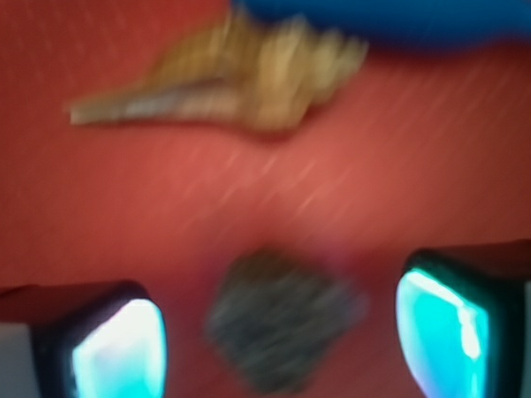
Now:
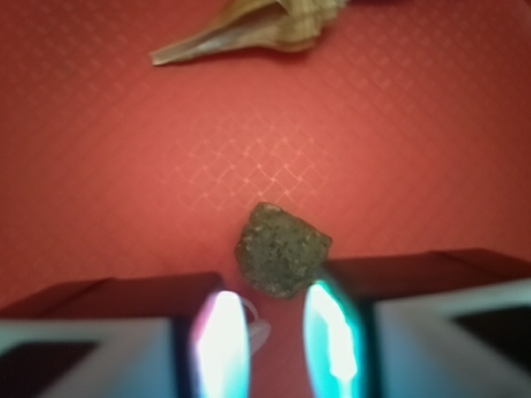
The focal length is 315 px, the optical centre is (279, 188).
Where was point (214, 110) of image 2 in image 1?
[142, 201]
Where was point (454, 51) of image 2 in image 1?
[519, 151]
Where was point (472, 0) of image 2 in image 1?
out of view
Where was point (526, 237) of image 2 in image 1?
out of view
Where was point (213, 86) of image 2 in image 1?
[146, 165]
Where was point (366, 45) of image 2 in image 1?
[386, 127]
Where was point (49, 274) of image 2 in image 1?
out of view
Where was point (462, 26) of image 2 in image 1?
out of view
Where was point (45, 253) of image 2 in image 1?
out of view
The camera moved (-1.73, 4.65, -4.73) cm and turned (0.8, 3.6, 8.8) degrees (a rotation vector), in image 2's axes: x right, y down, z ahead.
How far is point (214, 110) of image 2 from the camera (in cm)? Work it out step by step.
Match in image 1: (142, 201)
Lens distortion: small
Corrected for the turn = (142, 201) rotated by (-0.8, -3.6, -8.8) degrees = (122, 229)
Parallax in y = 229 - 110 = 119 px
Pixels from centre = 229 - 188 = 41 px
Depth = (focal length * move down - pixels from centre * move ahead) / parallax = (315 * 4.65 - 41 * (-4.73)) / 119 = (1464.75 - (-193.93)) / 119 = 1658.68 / 119 = 13.9 cm
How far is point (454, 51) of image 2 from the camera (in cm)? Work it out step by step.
Match in image 1: (519, 151)
Lens distortion: too large to triangulate
Estimated depth ~ 15.2 cm
